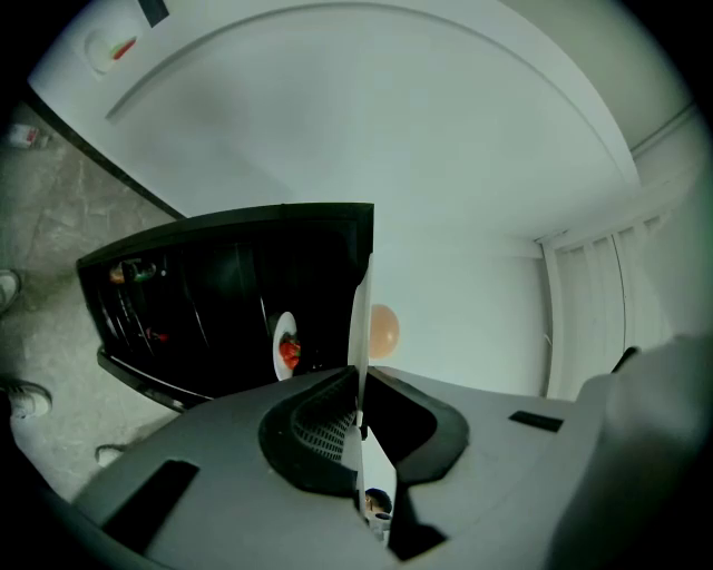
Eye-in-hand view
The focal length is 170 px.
From the lens, the surface at (426,184) is about 0.635 metres away.
For the surface at (477,292) versus the surface at (261,150), closer to the camera is the surface at (261,150).
The range from the camera to the surface at (462,297) is 0.988 metres.
The surface at (305,131) has a depth from the camera of 0.403 metres.
The surface at (339,175) has a depth from the camera of 0.594 metres.
Going straight from the surface at (329,189) to the surface at (477,292) covers 1.090 metres.
In this image, the depth of the surface at (329,189) is roughly 0.673 metres.
The actual distance between the surface at (339,175) and the surface at (305,131) is close to 0.214 metres.
